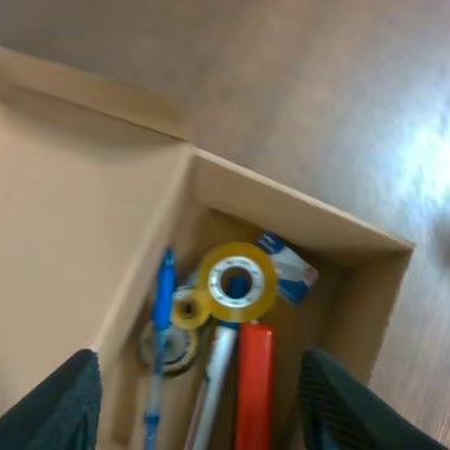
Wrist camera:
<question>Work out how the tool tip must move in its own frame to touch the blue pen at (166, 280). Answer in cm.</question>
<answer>left 2.6 centimetres / down 8.6 centimetres / forward 16.5 centimetres</answer>
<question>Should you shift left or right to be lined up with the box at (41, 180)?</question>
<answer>left</answer>
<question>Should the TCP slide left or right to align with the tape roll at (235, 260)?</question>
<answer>right</answer>
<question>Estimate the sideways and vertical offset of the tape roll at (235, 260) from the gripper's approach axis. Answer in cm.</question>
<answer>right 2.2 centimetres / down 7.3 centimetres</answer>
